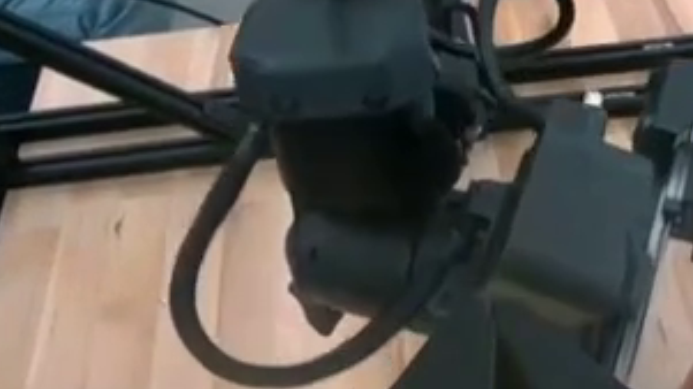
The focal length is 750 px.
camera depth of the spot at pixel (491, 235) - 23.6 cm
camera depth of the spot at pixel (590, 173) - 20.3 cm
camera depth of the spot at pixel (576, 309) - 19.9 cm
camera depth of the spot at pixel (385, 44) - 21.9 cm
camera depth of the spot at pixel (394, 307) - 26.5 cm
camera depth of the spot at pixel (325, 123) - 23.2 cm
